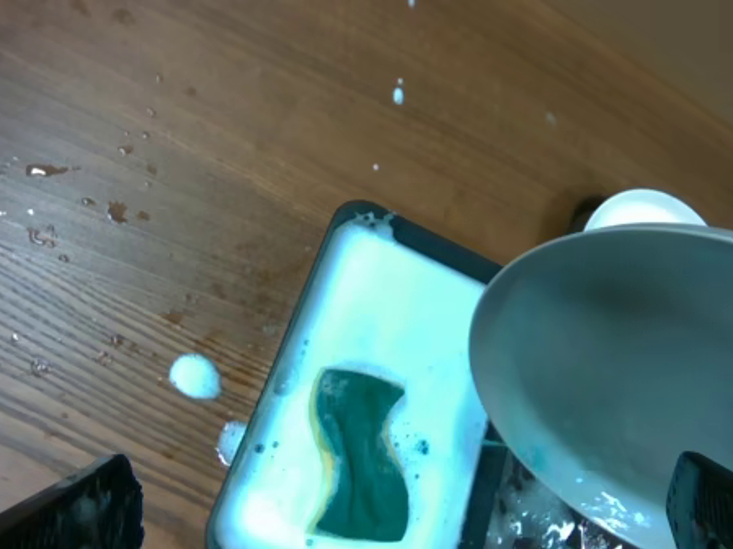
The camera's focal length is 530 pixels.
Find the depth of the foamy basin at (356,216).
A) 78.6 cm
B) 44.0 cm
Answer: B) 44.0 cm
Looking at the gripper, is the foamy basin off to its left or its right?
A) left
B) right
Answer: A) left
how far do the fingers have to go forward to get to the plate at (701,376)
A) 7.6 cm
B) 5.4 cm
C) 3.9 cm
D) 10.7 cm
Answer: D) 10.7 cm
how far is the hand from the green sponge at the finger tips
A) 30.7 cm
B) 66.7 cm
Answer: A) 30.7 cm
Relative to my gripper, is the plate on the left or the right?
A) left
B) right
Answer: B) right
